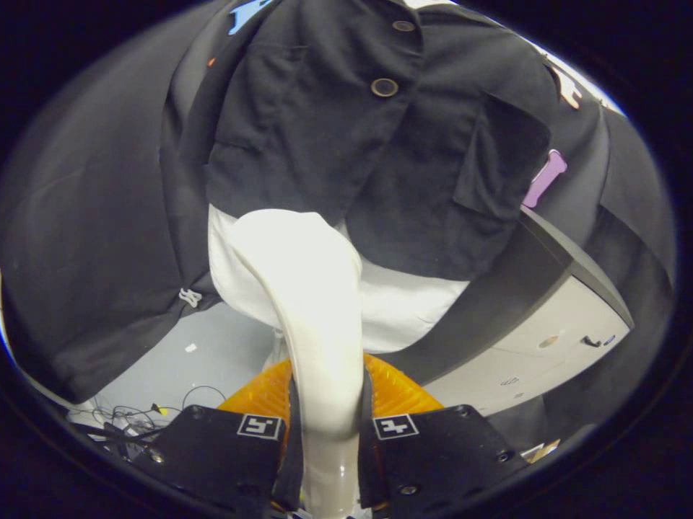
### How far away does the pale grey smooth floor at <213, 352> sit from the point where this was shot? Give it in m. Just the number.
1.033

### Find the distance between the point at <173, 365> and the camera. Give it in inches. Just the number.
34.7

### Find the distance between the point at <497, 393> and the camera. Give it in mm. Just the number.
298

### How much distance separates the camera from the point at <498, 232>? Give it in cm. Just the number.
21.2

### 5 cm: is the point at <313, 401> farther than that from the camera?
Yes

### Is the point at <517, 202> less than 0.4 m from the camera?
Yes

